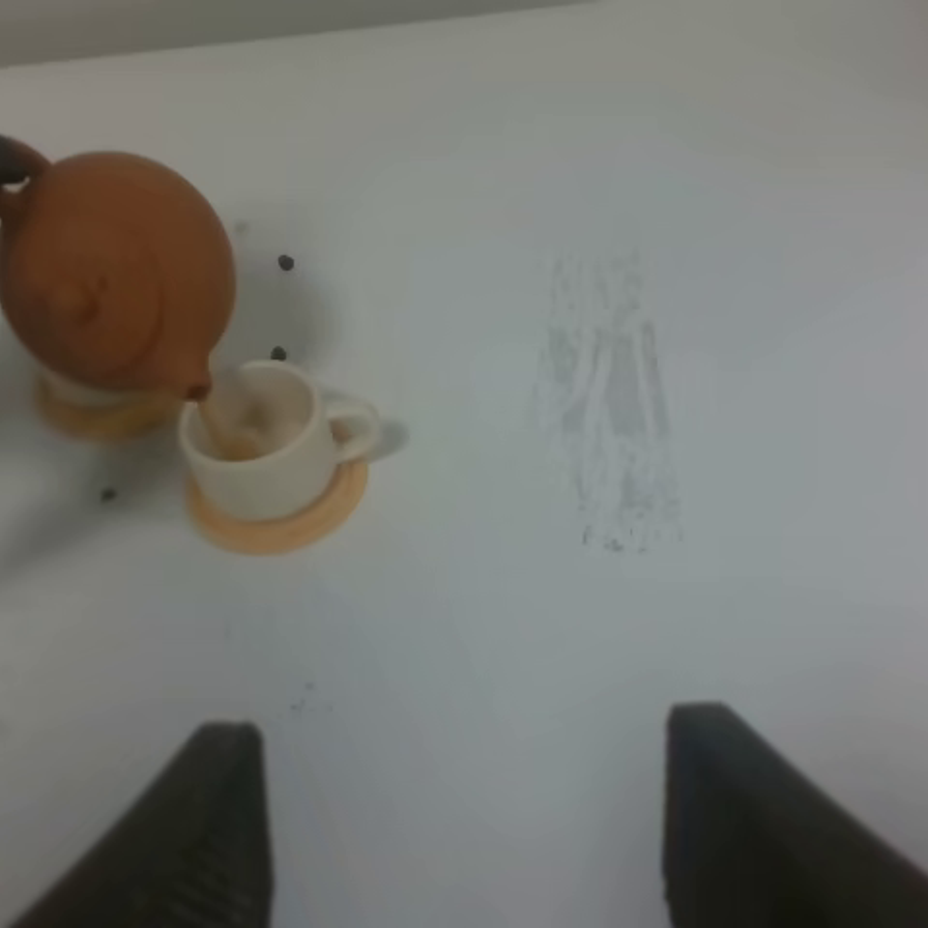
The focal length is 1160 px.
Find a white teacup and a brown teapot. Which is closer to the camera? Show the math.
White teacup: pixel (275, 484), depth ~ 43.1 cm
Brown teapot: pixel (111, 252), depth ~ 36.0 cm
Comparison: 36.0 < 43.1
Closer: brown teapot
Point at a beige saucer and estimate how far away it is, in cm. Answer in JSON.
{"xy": [128, 420], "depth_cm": 49.8}
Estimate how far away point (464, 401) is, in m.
0.486
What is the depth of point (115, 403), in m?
0.496
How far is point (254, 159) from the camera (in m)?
0.619
